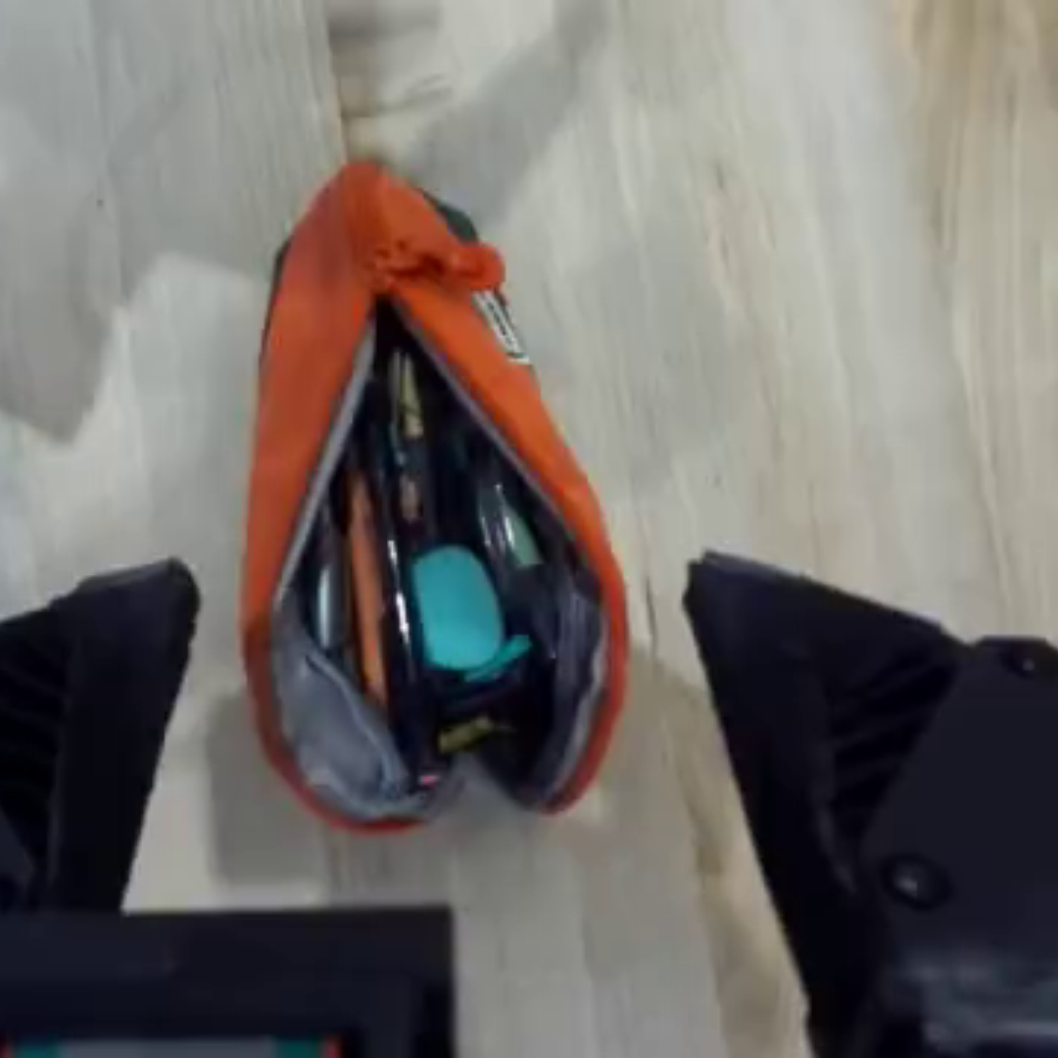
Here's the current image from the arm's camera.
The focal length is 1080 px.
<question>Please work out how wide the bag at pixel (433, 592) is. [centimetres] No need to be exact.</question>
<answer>10 centimetres.</answer>
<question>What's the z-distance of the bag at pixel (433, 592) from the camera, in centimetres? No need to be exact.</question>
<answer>37 centimetres.</answer>
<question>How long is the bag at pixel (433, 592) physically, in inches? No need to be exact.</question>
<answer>8 inches.</answer>
